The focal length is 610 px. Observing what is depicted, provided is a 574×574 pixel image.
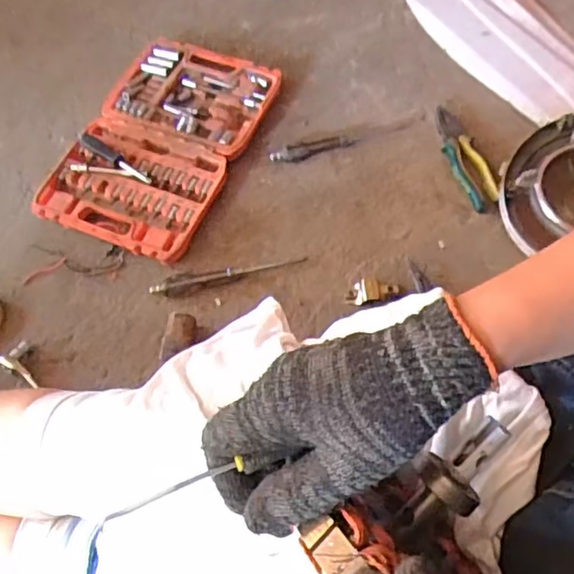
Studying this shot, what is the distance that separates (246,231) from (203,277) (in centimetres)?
9.5

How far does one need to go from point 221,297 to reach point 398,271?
24.0 cm

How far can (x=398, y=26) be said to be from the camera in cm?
101.9

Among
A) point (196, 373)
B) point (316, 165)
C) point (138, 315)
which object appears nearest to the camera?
point (196, 373)

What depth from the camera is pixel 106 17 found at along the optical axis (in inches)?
40.34

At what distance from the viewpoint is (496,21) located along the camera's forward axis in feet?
3.294

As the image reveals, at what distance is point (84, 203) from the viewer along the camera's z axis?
0.862 metres

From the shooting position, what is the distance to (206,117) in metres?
0.932

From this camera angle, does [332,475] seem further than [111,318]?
No

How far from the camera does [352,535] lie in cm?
29.3

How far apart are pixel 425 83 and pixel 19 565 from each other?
853mm

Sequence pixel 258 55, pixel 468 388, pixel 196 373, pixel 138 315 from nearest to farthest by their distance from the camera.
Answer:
pixel 468 388, pixel 196 373, pixel 138 315, pixel 258 55

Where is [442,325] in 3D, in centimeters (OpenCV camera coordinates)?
(7.3, 1.8, 28.6)

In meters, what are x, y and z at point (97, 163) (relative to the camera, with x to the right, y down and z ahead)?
(-0.275, -0.179, 0.883)

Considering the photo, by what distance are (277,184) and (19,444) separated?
517mm

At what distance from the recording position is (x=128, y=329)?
31.68 inches

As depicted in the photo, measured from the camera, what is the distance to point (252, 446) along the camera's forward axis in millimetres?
303

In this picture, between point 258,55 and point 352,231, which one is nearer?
point 352,231

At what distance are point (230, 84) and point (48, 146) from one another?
11.71 inches

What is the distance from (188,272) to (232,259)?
6.3 centimetres

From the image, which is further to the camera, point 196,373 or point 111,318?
point 111,318

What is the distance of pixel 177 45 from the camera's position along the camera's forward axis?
98.4 cm

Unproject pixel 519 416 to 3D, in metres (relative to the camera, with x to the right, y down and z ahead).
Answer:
(0.138, 0.077, 0.360)
